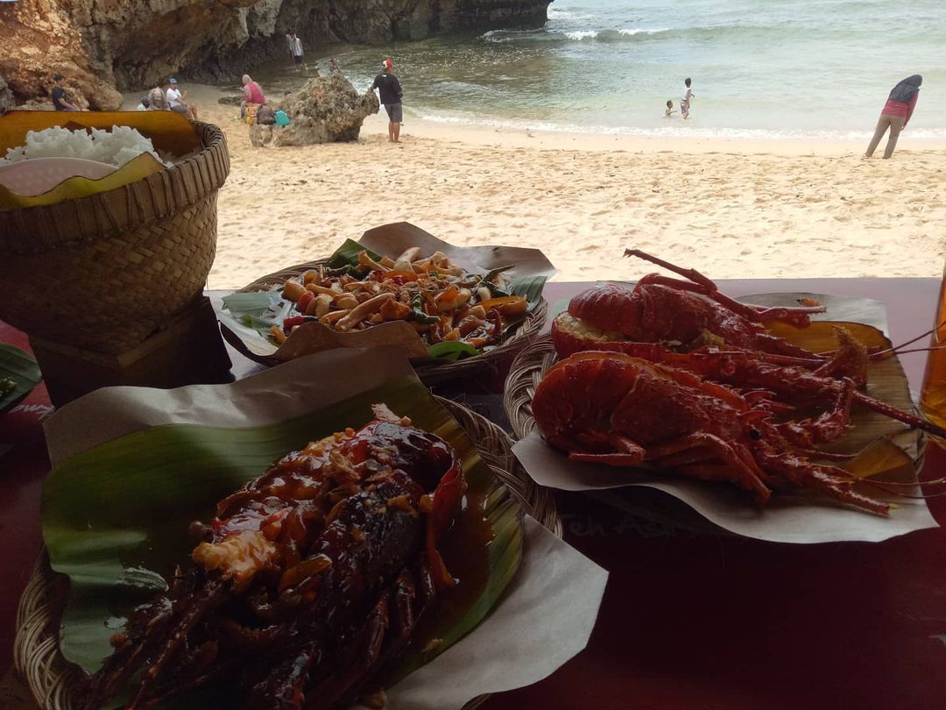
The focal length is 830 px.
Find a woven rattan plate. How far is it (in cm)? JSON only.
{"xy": [425, 367], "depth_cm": 54.6}
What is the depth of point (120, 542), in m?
0.419
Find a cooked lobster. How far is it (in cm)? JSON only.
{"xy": [686, 426], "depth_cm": 48.4}
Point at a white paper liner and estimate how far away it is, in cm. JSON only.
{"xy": [729, 501], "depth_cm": 43.0}
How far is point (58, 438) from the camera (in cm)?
43.9
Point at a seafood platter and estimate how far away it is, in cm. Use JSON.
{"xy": [723, 409], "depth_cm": 49.1}
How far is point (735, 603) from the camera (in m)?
0.396
